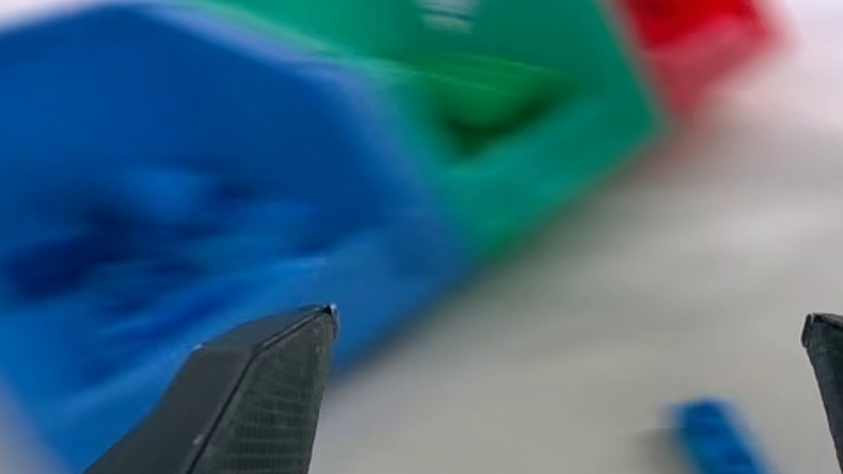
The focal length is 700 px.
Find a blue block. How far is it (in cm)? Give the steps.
Pixel: (723, 453)
Endpoints: (688, 473), (748, 435)
Apparent size = sqrt((748 - 688)^2 + (473 - 435)^2) = 71 px
Actual size ≈ 2.0 cm
Distance from the camera = focal length * actual size / apparent size = 700 * 2.0 / 71 = 19.7 cm
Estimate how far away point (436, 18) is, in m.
0.338
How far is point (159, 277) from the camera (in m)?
0.236
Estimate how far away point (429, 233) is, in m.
0.213
